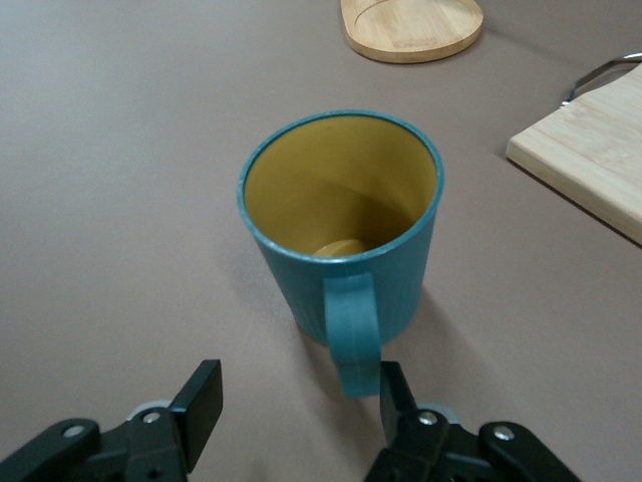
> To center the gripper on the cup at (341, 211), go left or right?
Right
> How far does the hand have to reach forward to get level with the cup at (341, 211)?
66 mm
